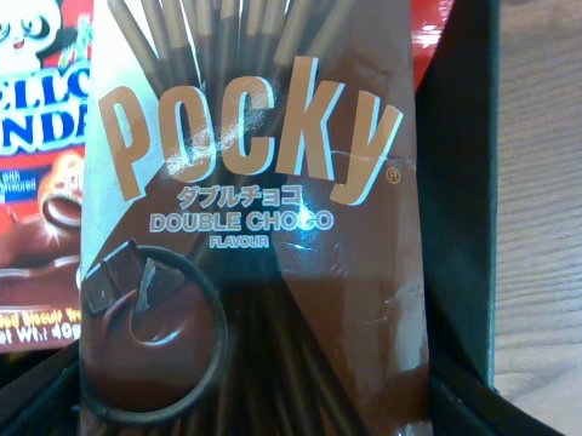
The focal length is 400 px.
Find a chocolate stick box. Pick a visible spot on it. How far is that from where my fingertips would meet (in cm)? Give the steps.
Where the fingertips would meet: pixel (241, 357), depth ~ 9.5 cm
Chocolate stick box: pixel (255, 321), depth ~ 6.5 cm
Forward = object depth - fingertip depth = 6.5 - 9.5 = -3.0 cm
Right of the fingertips ~ 0.3 cm
Down from the fingertips ~ -1.7 cm
Total distance = sqrt(forward**2 + right**2 + down**2) = sqrt((-3.0)**2 + 0.3**2 + (-1.7)**2) = 3.5 cm
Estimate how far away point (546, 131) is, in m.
0.201
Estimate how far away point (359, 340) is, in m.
0.066
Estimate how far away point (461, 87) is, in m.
0.132
